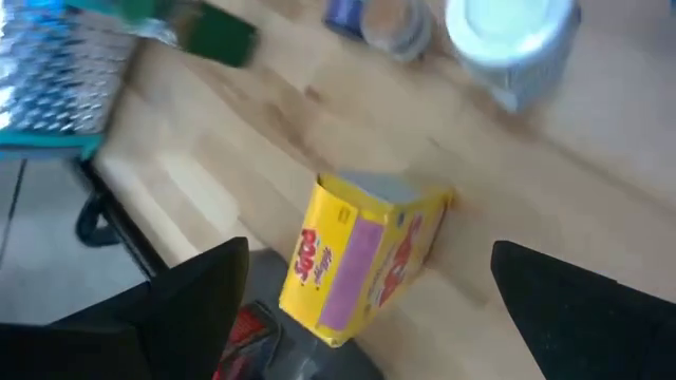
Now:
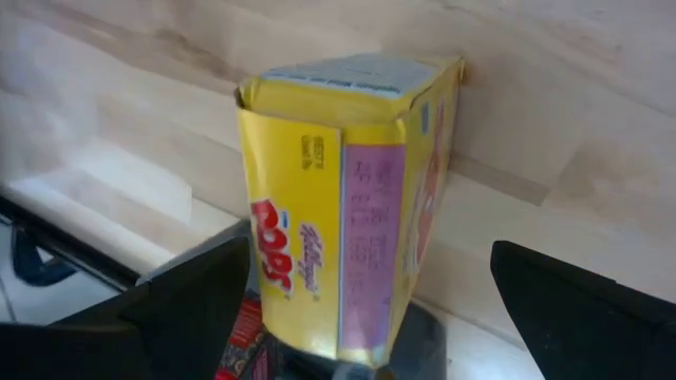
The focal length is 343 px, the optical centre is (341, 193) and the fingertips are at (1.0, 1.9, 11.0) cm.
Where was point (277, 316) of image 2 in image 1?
[293, 295]
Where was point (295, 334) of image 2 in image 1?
[298, 308]
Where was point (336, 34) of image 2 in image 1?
[381, 149]
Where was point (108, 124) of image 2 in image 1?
[202, 147]
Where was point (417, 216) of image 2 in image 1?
[385, 271]
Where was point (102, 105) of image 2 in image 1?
[205, 133]
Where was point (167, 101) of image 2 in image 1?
[251, 148]
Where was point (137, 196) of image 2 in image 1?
[196, 203]
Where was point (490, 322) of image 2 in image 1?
out of view
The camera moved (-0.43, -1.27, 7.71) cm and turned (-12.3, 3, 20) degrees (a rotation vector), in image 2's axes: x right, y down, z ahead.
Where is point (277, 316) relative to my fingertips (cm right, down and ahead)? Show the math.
Same point in image 1: (293, 295)
Lens distortion: small
Without the rotation = (293, 295) rotated by (12.3, -3, -20) degrees = (301, 233)
Shift in y = 233 - 316 = -83 px
Pixels from centre = 233 - 193 = 40 px
Depth = (focal length * move down - pixels from centre * move ahead) / shift = (343 * (-1.27) - 40 * 7.71) / (-83) = (-435.61 - 308.4) / (-83) = -744.01 / (-83) = 9.0 cm
Right of the camera = (x - centre x) * depth / focal length = (277 - 341) * 9.0 / 343 = -1.7 cm
Down from the camera = (y - centre y) * depth / focal length = (316 - 193) * 9.0 / 343 = 3.2 cm
Offset = (right, down, depth) - fingertips = (-1.7, 3.2, 9.0) - (1.0, 1.9, 11.0) = (-2.7, 1.3, -2.0) cm
Is that point where the fingertips would close? maybe
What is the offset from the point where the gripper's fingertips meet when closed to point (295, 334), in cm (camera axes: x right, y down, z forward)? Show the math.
Same point in image 1: (298, 308)
Lens distortion: small
Without the rotation = (298, 308) rotated by (12.3, -3, -20) degrees = (310, 243)
Shift in y = 243 - 334 = -91 px
Pixels from centre = 243 - 193 = 50 px
Depth = (focal length * move down - pixels from centre * move ahead) / shift = (343 * (-1.27) - 50 * 7.71) / (-91) = (-435.61 - 385.5) / (-91) = -821.11 / (-91) = 9.0 cm
Right of the camera = (x - centre x) * depth / focal length = (295 - 341) * 9.0 / 343 = -1.2 cm
Down from the camera = (y - centre y) * depth / focal length = (334 - 193) * 9.0 / 343 = 3.7 cm
Offset = (right, down, depth) - fingertips = (-1.2, 3.7, 9.0) - (1.0, 1.9, 11.0) = (-2.2, 1.8, -2.0) cm
Is that point where the fingertips would close? maybe
